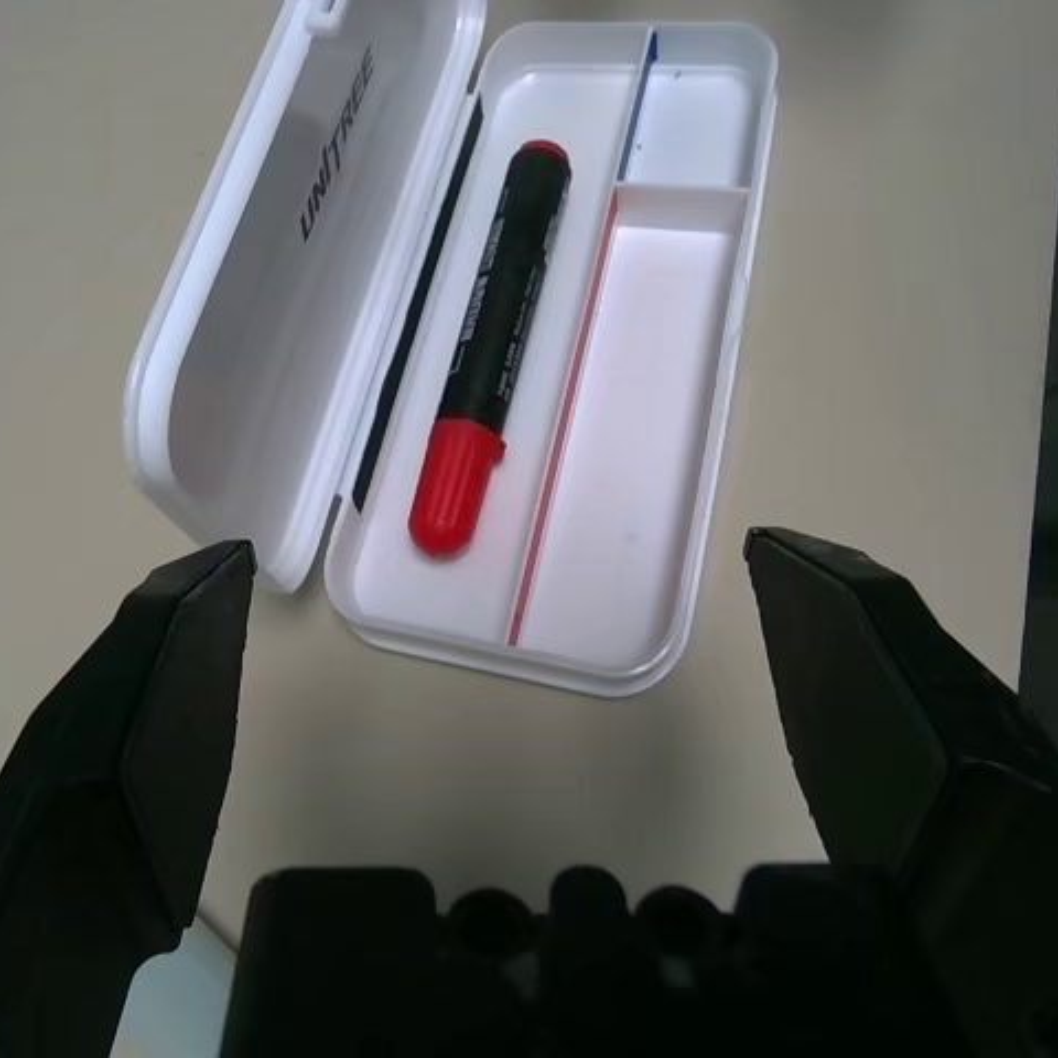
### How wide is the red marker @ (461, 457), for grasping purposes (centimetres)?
1.7

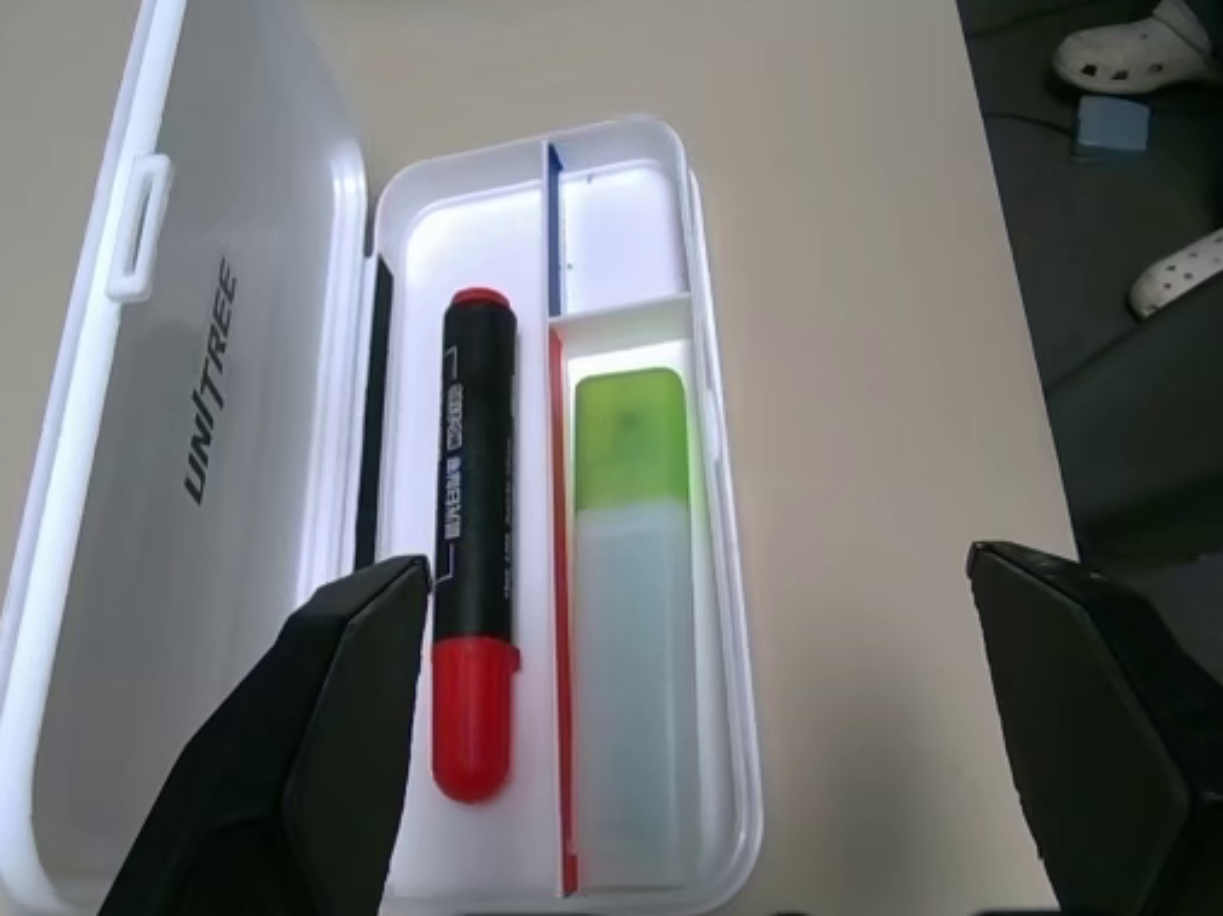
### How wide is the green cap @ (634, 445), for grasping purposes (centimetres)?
2.6

